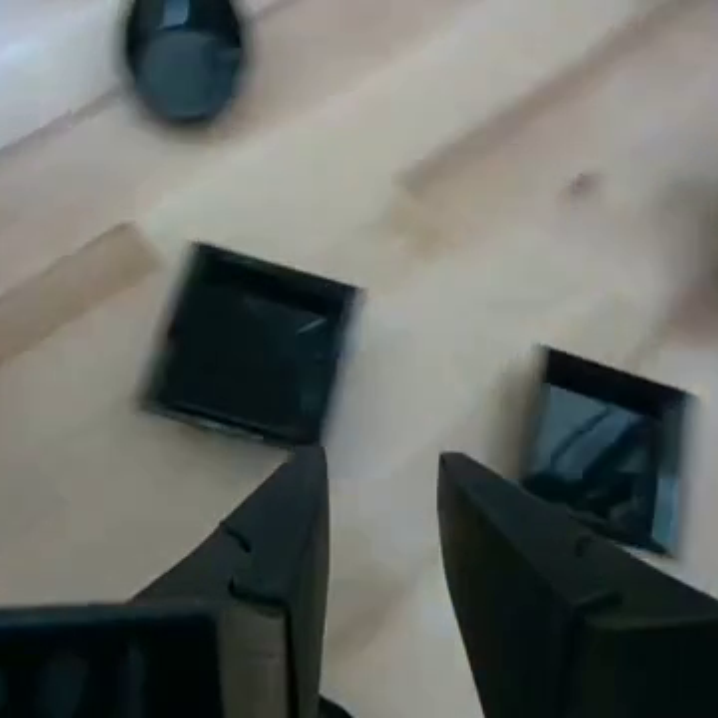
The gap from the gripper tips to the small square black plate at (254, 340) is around 12.6 centimetres.
